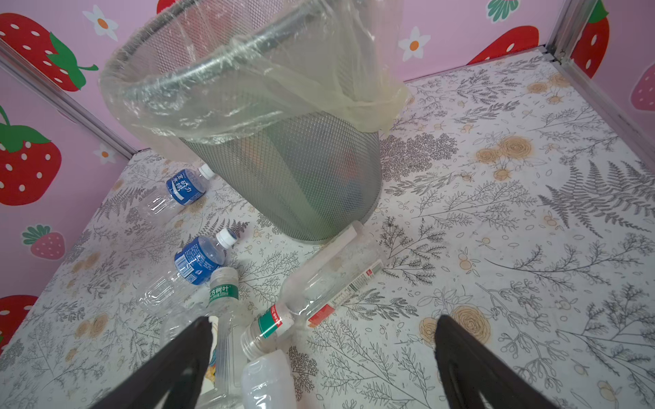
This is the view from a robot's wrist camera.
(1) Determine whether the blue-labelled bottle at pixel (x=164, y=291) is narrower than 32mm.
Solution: no
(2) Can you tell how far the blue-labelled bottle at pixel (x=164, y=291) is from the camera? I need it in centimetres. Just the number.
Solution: 35
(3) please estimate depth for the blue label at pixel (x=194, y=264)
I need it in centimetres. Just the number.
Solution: 36
